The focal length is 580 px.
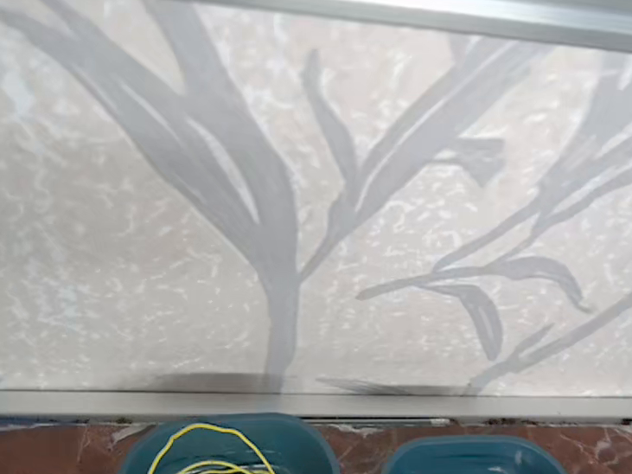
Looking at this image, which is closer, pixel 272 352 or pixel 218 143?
pixel 218 143

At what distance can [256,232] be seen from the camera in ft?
1.357

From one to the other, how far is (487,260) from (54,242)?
0.321 metres

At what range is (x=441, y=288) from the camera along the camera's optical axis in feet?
1.567

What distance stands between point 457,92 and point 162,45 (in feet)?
0.554

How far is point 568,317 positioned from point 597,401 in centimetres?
14.6

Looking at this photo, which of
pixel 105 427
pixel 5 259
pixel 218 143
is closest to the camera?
pixel 218 143

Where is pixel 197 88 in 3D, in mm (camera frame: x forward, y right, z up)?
(327, -66, 77)

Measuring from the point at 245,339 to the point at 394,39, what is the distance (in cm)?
28.0

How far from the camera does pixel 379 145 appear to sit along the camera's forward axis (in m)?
0.369

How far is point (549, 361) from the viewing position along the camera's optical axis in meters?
0.569

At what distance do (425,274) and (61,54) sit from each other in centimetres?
29.6

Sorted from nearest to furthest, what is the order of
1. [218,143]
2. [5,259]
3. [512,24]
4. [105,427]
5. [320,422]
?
1. [512,24]
2. [218,143]
3. [5,259]
4. [105,427]
5. [320,422]

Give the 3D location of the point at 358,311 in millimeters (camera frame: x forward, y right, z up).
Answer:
(490, 36, -60)

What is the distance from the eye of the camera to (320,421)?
54.6cm

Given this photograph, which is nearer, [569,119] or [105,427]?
[569,119]

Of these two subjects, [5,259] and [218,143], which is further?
[5,259]

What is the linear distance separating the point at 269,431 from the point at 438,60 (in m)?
0.292

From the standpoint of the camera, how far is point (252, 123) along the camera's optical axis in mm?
348

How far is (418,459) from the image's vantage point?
0.469m

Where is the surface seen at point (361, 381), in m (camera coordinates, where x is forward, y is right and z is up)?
(0.566, 0.044, -0.133)

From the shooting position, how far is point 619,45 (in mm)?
284

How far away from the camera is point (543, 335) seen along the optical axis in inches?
21.12
